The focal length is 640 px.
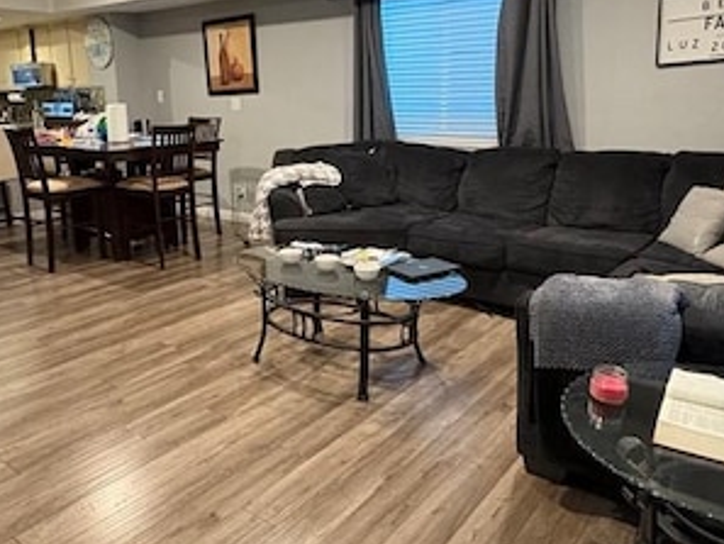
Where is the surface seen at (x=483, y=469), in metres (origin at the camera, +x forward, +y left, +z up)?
(2.29, -0.40, -0.67)

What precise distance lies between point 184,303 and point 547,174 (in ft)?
7.92

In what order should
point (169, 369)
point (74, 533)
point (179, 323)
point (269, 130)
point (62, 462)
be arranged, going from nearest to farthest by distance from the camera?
point (74, 533), point (62, 462), point (169, 369), point (179, 323), point (269, 130)

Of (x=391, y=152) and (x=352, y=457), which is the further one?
(x=391, y=152)

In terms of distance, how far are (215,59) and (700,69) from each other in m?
4.07

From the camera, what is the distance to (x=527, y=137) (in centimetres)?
441

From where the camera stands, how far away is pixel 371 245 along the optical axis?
3.98 m

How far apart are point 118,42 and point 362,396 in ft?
17.0

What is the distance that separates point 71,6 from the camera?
18.8 ft

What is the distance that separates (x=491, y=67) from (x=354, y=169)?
123 centimetres

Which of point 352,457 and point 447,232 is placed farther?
point 447,232

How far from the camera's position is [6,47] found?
23.5 ft

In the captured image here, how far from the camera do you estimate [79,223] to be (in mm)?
5132

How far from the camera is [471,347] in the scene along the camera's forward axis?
10.9ft

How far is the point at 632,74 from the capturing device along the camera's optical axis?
411cm

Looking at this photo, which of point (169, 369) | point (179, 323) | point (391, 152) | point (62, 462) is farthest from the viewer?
point (391, 152)

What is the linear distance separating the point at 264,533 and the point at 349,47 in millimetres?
4196

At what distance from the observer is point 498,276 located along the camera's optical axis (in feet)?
12.3

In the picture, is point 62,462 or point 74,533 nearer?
point 74,533

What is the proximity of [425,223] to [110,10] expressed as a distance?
4.12 metres

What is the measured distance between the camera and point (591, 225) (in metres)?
3.87

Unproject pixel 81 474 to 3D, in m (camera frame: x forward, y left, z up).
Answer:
(2.18, 0.99, -0.70)

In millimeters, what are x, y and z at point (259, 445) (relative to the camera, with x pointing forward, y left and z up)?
(2395, 396, -640)
